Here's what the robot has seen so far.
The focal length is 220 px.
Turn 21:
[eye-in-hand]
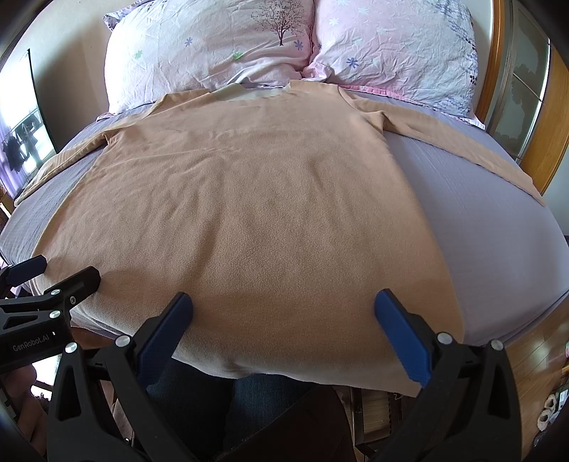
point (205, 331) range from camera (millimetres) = 97
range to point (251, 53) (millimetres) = 326
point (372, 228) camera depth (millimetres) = 134
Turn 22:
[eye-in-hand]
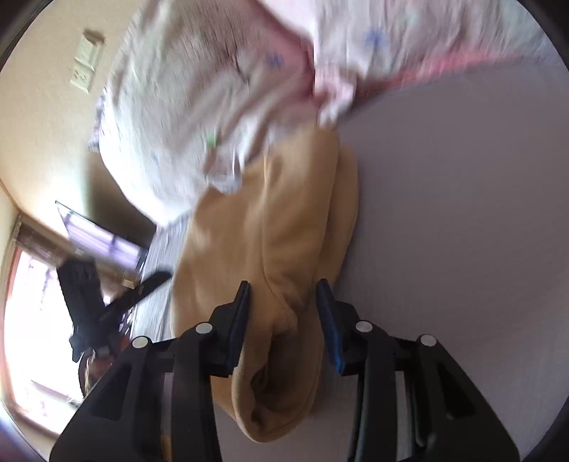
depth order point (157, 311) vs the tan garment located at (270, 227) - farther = point (157, 311)
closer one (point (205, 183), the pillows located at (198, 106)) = pillows located at (198, 106)
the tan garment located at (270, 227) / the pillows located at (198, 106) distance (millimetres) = 199
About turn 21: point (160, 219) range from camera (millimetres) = 146
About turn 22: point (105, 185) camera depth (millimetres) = 627
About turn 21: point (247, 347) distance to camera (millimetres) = 92
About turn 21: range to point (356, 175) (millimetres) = 170
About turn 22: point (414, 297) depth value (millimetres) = 110
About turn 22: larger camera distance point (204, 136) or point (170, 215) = point (170, 215)
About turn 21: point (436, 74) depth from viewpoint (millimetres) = 296
